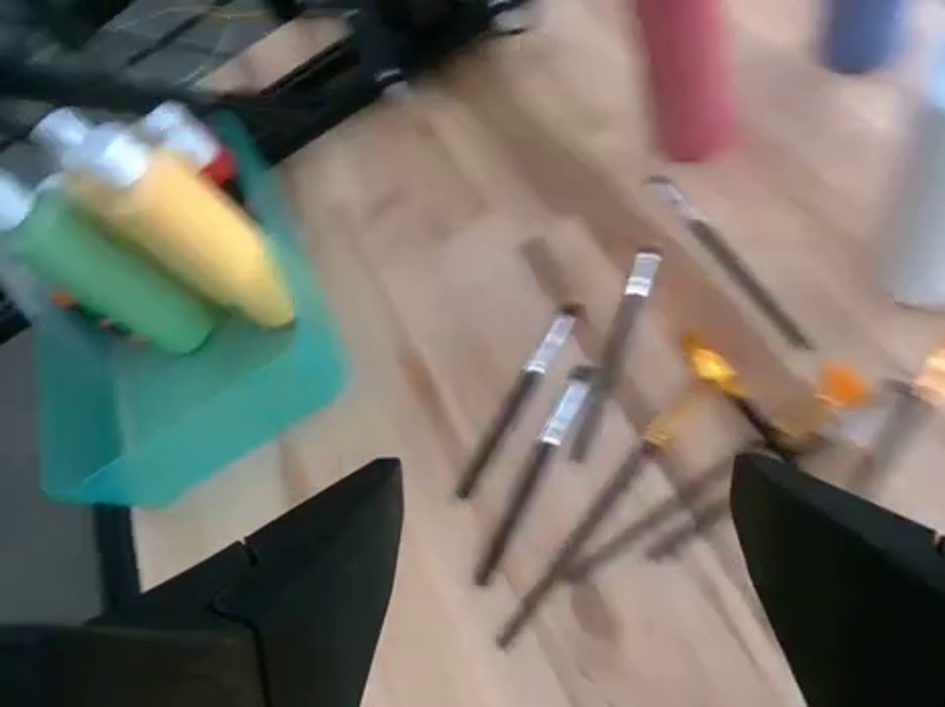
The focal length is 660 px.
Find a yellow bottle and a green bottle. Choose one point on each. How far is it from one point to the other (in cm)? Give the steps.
Yellow bottle: at (141, 189), depth ≈ 36.1 cm
Green bottle: at (45, 234), depth ≈ 38.2 cm
Gap in the image plane ≈ 7.2 cm
Depth gap = 38.2 - 36.1 = 2.1 cm
Straight-line distance = √(gap in the image plane² + depth gap²) = √(7.2² + 2.1²) = 7.5 cm
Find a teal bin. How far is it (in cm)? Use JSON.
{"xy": [257, 389], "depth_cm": 39.1}
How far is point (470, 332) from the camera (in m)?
0.422
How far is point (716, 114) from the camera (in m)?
0.396
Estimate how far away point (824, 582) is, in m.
0.081
